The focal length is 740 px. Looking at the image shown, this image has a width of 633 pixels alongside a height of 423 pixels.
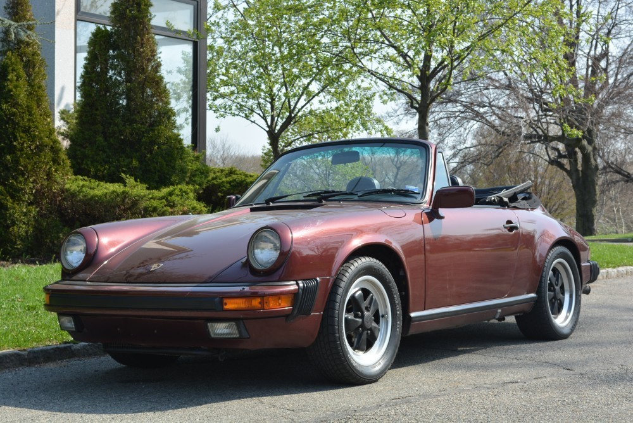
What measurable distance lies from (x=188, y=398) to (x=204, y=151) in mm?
10517

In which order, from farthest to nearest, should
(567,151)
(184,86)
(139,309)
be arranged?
(567,151), (184,86), (139,309)

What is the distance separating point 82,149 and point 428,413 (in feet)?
31.5

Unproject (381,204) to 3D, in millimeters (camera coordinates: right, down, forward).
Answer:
(440, -49, 5027)

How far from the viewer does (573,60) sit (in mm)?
25969

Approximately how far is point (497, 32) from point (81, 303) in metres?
14.7

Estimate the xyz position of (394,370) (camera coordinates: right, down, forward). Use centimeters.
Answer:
(51, 103, 483)

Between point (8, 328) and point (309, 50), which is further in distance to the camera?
point (309, 50)

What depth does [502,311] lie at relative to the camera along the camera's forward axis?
5.44 m

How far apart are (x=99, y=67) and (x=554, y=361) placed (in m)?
9.51

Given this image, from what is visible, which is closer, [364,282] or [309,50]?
[364,282]

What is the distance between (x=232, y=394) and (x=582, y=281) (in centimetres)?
365

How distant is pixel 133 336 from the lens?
13.3ft

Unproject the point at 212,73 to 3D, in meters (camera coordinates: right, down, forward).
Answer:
(-4.15, -5.49, 29.53)

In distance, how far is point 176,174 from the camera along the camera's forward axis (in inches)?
487

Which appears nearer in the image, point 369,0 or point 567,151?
point 369,0

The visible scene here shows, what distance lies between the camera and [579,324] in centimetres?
692

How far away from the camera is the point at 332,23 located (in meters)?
17.4

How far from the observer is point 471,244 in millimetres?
5160

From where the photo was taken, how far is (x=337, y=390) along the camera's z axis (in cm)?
418

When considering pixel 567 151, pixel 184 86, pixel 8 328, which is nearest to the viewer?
pixel 8 328

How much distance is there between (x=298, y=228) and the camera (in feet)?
13.3

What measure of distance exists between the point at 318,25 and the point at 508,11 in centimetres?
441
